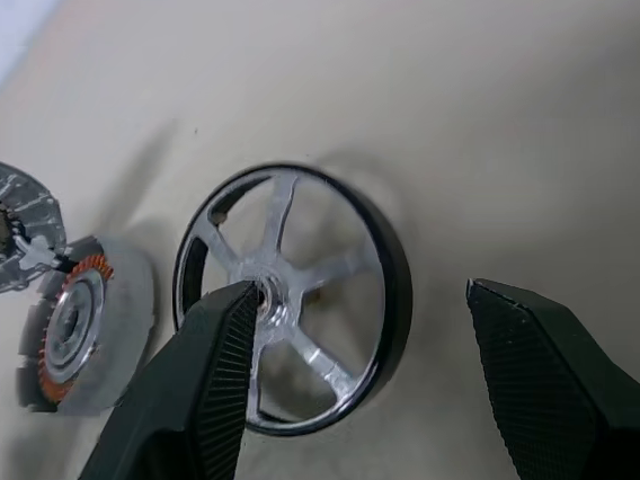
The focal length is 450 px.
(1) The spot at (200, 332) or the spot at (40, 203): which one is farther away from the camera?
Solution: The spot at (40, 203).
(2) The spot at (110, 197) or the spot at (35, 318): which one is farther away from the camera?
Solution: The spot at (110, 197).
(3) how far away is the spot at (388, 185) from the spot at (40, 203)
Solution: 17.9cm.
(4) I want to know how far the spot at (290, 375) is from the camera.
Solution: 14.5cm.
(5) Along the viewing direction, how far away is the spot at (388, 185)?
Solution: 14.7cm.
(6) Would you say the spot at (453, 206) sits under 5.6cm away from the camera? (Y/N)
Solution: N.
